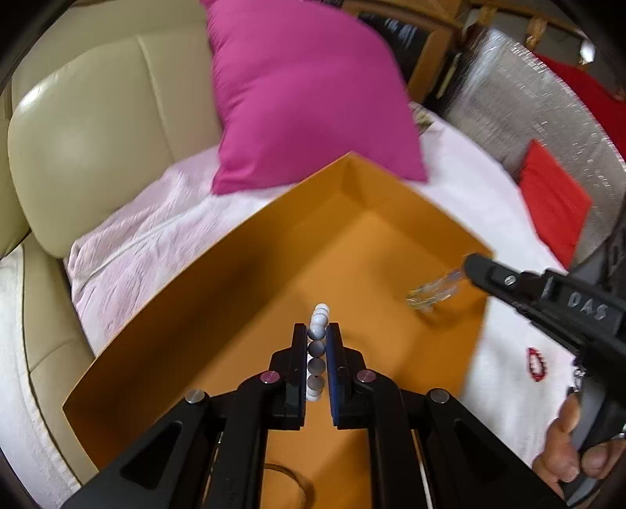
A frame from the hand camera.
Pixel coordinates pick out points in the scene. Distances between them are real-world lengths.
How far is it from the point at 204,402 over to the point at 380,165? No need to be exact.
34 centimetres.
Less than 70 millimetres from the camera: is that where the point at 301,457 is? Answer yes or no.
No.
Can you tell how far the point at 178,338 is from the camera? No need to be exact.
16 centimetres.
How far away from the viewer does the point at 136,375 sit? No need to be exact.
14 centimetres.
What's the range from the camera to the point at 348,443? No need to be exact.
15 centimetres.
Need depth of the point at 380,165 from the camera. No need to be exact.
31 centimetres.
